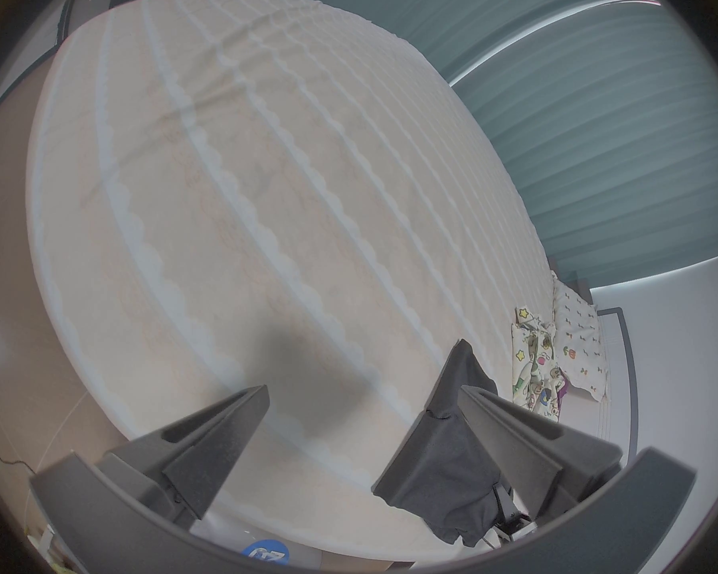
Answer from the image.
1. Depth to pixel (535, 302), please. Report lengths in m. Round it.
0.58 m
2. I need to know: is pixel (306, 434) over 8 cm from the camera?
yes
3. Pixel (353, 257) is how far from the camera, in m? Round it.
0.19 m
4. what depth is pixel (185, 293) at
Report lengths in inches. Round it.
4 in
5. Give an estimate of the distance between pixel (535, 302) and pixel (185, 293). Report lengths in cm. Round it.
87 cm
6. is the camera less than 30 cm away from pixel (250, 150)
yes
